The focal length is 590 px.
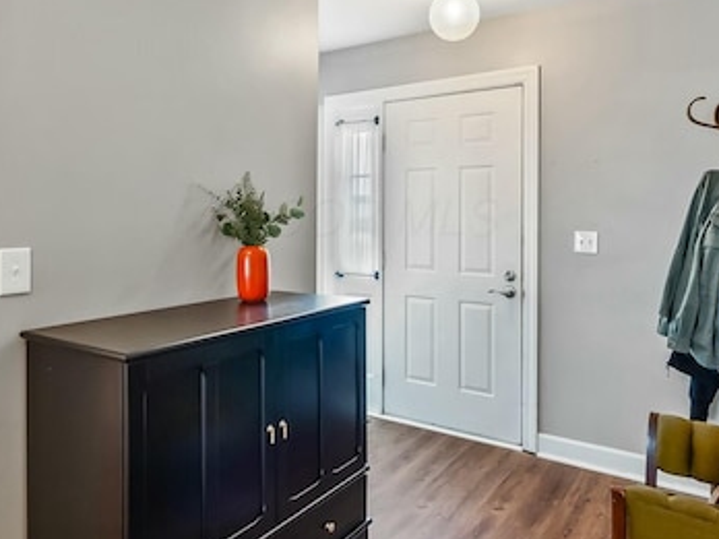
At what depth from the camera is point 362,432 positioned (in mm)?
2293

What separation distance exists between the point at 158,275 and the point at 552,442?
2.29 metres

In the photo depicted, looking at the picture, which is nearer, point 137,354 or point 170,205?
point 137,354

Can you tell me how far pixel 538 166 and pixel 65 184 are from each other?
234 cm

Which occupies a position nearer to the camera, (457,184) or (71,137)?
(71,137)

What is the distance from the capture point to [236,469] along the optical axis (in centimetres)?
177

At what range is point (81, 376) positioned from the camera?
156 centimetres

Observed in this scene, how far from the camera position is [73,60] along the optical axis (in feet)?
5.73

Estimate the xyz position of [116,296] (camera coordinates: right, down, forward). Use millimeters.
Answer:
(-780, 79, 1933)

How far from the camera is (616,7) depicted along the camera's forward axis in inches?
113

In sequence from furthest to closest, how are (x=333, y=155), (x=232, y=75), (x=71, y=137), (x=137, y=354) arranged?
(x=333, y=155)
(x=232, y=75)
(x=71, y=137)
(x=137, y=354)

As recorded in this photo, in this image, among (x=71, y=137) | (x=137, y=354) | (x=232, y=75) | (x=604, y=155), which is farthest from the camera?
(x=604, y=155)

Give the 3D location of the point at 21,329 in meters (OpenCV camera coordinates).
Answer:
(-0.95, 0.16, 1.69)

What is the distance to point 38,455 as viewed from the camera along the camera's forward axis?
67.1 inches

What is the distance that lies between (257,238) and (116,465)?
0.98 metres

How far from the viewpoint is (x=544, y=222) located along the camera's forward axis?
3184 mm

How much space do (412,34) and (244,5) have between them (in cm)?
149

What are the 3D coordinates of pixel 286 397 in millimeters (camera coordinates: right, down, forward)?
(-231, 395, 1918)

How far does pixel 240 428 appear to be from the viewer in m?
1.77

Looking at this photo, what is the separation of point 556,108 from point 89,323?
2479 mm

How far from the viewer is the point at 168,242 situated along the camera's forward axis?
2.08 meters

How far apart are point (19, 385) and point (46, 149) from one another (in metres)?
0.67
